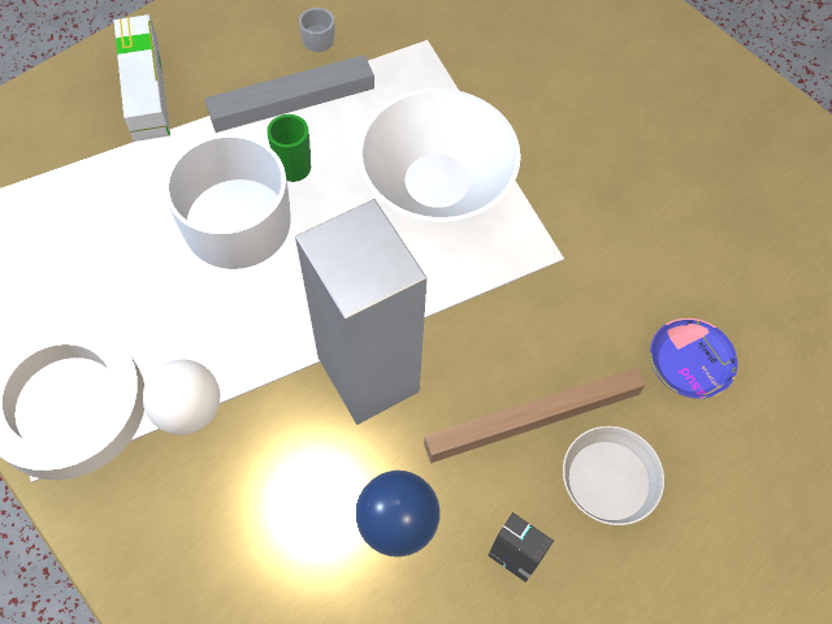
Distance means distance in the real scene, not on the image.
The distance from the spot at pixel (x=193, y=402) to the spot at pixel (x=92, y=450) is 8 cm.
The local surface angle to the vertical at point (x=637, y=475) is 90°.
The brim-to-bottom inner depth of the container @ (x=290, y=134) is 5 cm.
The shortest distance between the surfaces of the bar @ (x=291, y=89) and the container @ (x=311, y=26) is 3 cm.
